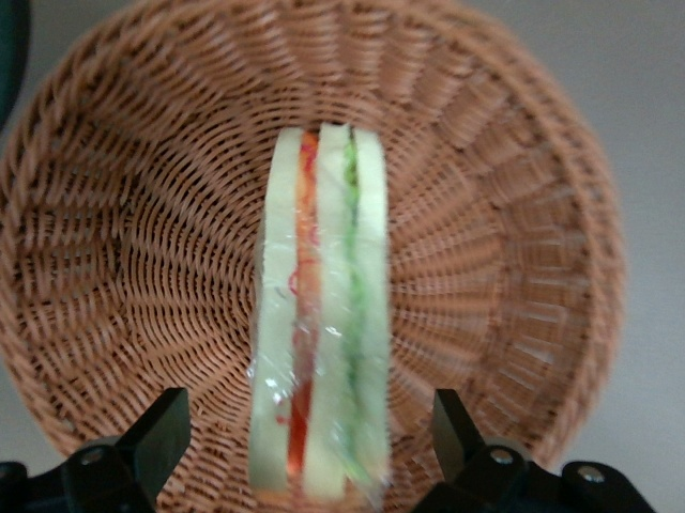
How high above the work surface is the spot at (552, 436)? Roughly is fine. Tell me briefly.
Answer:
It's 2 inches up.
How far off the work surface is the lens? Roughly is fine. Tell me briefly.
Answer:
The camera is at 9 inches.
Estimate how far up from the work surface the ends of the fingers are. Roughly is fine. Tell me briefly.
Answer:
I'd estimate 3 inches.
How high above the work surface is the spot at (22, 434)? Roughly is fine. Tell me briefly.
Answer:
Its height is 0 inches.
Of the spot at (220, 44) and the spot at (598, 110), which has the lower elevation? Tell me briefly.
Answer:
It's the spot at (598, 110).
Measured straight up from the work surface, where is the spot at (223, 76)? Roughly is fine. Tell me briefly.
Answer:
It's 1 inch up.
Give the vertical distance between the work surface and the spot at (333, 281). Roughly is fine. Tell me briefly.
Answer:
It's 3 inches up.
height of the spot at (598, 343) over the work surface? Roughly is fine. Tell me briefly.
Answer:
Its height is 2 inches.
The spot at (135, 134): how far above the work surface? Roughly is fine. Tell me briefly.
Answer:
Its height is 1 inch.
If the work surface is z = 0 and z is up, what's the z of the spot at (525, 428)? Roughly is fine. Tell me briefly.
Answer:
Its height is 2 inches.
